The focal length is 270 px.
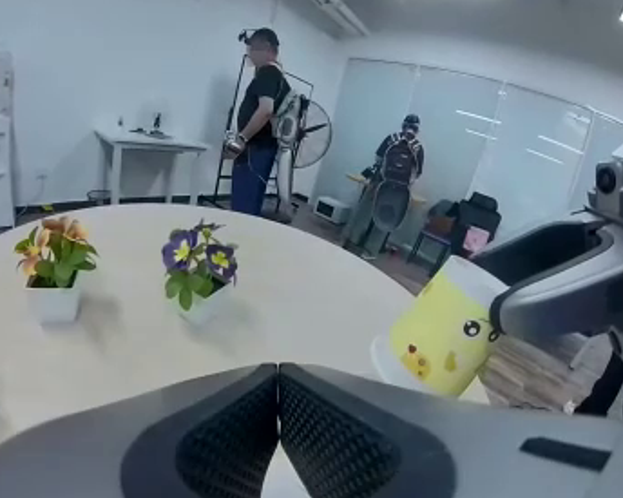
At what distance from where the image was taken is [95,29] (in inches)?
53.56

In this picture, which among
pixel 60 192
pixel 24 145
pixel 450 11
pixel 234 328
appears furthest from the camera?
pixel 450 11

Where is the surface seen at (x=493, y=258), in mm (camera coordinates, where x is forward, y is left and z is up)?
(182, -131, -8)

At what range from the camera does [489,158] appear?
9.371 ft

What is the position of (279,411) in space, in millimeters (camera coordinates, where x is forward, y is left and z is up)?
(100, 11, -65)

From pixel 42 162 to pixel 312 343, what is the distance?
8.271ft

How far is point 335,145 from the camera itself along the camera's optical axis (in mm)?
3861

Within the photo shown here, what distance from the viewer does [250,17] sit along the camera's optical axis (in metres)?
2.374

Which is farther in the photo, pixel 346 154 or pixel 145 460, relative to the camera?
pixel 346 154

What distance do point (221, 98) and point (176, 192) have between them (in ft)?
3.752

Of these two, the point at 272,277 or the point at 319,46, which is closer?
the point at 272,277

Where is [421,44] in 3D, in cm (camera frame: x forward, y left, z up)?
(297.4, -150.7, 262.5)

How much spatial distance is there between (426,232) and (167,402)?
329.2 centimetres

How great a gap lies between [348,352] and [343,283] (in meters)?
0.224

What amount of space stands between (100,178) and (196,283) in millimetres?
2477

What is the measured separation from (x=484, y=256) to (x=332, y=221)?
3.528m

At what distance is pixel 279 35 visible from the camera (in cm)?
277.7

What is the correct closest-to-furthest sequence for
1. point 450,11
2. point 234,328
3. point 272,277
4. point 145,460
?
1. point 145,460
2. point 234,328
3. point 272,277
4. point 450,11

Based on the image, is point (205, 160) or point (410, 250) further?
point (410, 250)

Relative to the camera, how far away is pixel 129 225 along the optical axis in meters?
0.574

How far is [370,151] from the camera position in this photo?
361.1 centimetres

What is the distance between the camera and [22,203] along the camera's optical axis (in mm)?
1483

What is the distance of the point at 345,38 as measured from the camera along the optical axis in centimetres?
348.4
